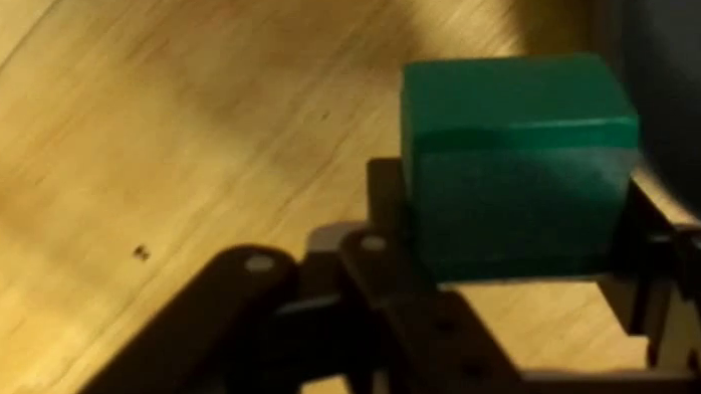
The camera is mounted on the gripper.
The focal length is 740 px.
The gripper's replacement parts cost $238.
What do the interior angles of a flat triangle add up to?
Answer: The interior angles of a flat triangle add up to 180 degrees.
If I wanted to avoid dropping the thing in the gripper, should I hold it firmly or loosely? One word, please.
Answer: Firmly
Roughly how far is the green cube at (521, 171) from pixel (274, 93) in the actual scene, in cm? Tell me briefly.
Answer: Close to 16.9 cm.
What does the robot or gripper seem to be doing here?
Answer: Picking up or moving a block
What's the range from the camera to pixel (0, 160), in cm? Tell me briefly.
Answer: 28.5 cm, roughly.
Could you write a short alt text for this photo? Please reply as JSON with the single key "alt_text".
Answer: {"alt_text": "A green block held in a dark gripper above a light wooden surface"}
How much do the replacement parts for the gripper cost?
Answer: $238
